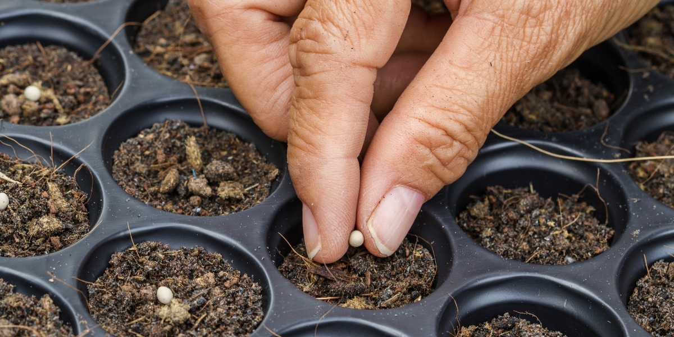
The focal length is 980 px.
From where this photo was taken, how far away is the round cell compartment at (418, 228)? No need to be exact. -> 25 cm
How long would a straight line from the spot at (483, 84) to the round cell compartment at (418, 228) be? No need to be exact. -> 5 cm
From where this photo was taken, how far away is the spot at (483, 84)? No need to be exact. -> 22 cm
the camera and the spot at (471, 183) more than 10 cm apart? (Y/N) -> Y
